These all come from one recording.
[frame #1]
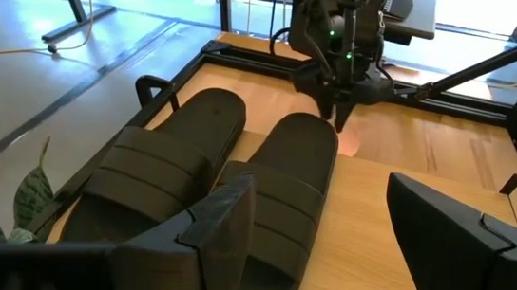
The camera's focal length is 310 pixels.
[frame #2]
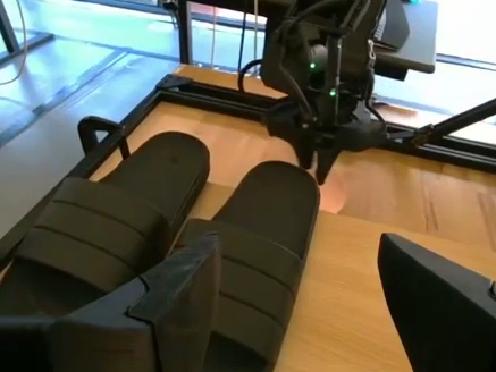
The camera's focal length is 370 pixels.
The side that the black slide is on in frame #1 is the left.
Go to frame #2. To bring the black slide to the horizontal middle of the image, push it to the right.
